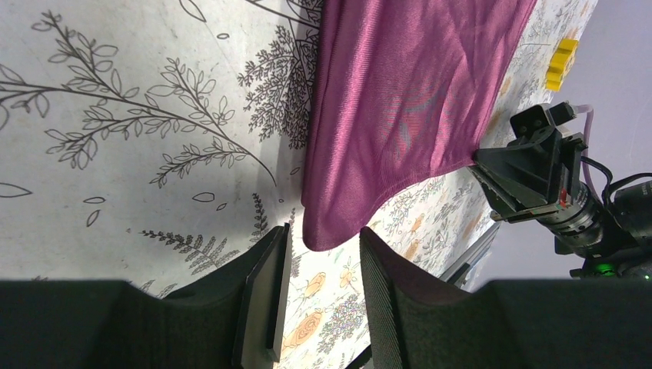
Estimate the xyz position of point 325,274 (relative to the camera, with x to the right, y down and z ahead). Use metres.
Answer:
(-0.001, 0.055, 0.213)

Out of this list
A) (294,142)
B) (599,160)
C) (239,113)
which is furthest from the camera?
(599,160)

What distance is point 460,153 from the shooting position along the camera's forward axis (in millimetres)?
285

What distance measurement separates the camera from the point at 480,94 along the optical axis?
0.267 m

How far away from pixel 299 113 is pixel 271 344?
3.39 inches

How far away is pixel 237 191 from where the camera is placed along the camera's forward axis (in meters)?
0.128

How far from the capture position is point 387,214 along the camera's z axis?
0.248 metres

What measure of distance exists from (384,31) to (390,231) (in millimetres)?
160

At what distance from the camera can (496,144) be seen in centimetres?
41.6

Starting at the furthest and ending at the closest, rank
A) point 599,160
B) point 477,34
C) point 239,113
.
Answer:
point 599,160 > point 477,34 > point 239,113

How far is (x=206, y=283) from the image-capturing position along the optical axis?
0.268 ft

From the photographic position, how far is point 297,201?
15.9cm

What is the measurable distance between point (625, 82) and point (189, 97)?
0.751 meters

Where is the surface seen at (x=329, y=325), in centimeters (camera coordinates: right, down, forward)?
(0.1, 10.6, 25.3)

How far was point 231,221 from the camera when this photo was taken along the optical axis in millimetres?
132

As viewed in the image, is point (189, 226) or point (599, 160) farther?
point (599, 160)

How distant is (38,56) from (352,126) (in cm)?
11.1

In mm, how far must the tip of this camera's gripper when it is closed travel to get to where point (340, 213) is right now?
24

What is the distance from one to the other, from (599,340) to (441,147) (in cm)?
23.7

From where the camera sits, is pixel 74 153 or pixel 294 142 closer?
pixel 74 153

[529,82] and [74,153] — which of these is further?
[529,82]

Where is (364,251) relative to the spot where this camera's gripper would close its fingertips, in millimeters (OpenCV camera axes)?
(16, 5, -24)

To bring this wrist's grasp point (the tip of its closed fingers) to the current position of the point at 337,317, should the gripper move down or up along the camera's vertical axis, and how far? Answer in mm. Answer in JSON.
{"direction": "down", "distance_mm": 83}

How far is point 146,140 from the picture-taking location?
0.308ft

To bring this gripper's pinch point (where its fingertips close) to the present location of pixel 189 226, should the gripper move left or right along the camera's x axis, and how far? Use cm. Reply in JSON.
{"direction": "left", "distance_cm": 4.7}

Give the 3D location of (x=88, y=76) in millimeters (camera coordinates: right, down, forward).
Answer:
(-57, -26, 78)

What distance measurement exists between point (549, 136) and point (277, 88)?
331 mm
